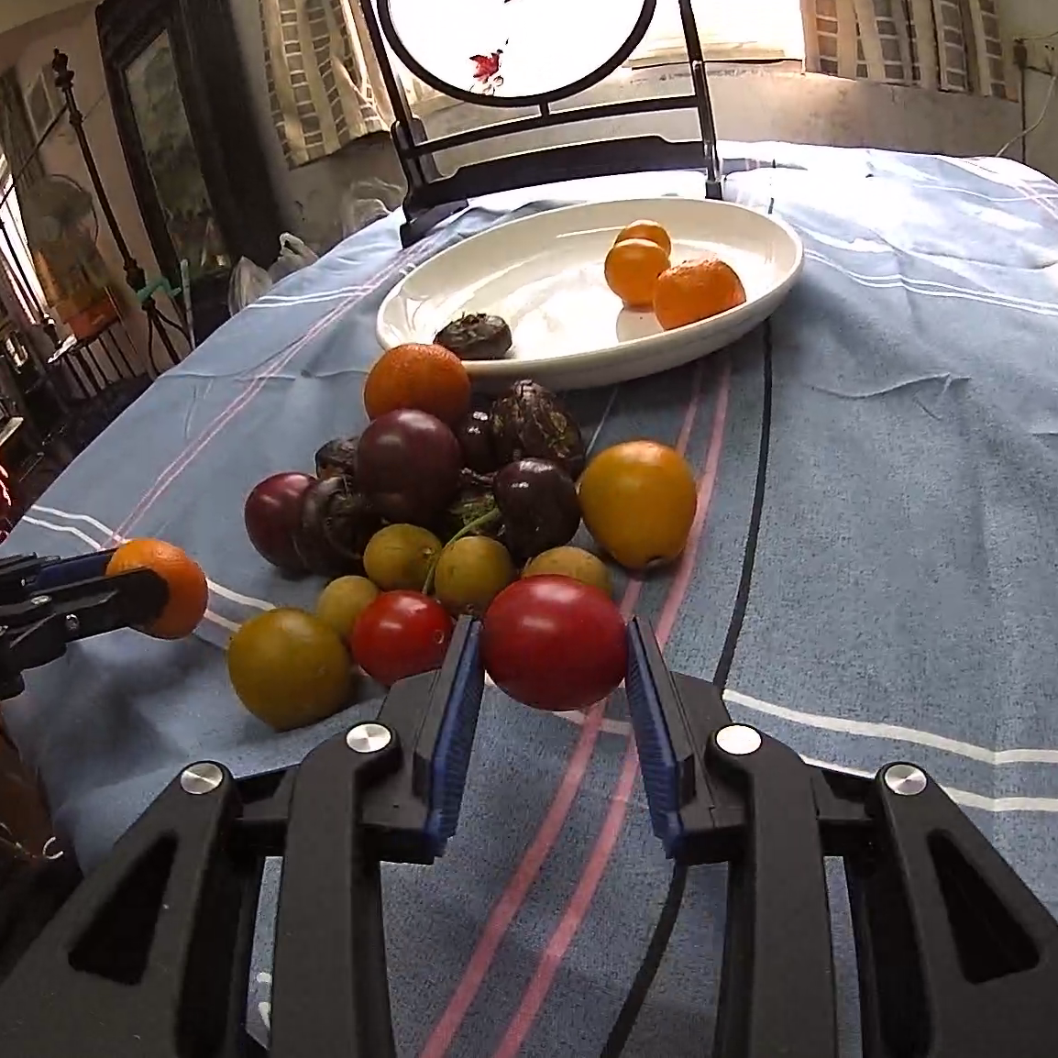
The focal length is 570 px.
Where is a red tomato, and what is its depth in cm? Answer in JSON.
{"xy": [554, 642], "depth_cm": 11.4}
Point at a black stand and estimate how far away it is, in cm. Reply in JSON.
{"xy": [542, 50], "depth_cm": 46.5}
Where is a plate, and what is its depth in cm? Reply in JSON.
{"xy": [552, 279], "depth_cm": 37.6}
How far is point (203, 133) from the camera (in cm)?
116.3
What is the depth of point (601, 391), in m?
0.262
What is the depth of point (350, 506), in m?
0.189
